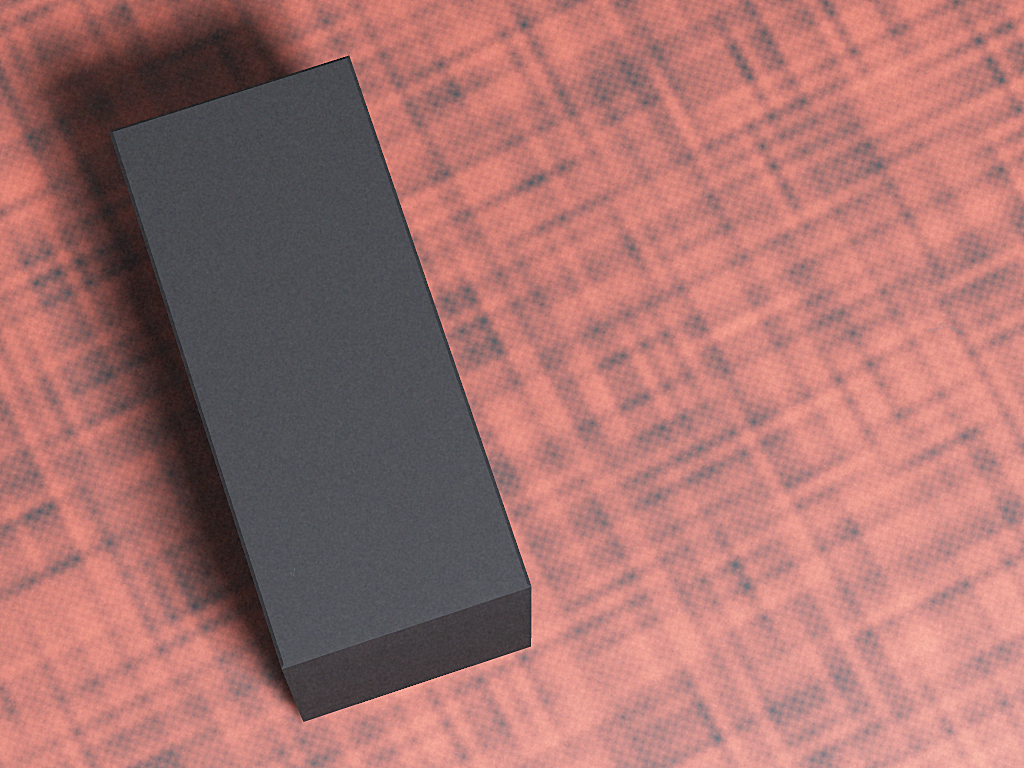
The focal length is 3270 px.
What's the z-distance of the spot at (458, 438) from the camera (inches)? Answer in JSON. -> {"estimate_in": 20.6}
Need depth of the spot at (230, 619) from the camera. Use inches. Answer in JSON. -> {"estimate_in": 22.4}
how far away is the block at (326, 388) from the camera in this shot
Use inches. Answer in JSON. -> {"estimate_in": 20.7}
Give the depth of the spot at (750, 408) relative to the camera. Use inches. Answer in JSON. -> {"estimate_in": 22.8}
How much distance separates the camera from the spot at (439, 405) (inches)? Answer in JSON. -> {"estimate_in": 20.6}
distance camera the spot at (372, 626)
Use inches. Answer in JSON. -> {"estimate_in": 20.3}
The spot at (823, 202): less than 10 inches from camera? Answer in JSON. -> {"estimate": false}
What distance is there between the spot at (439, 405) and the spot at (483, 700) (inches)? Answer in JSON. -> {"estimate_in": 2.6}
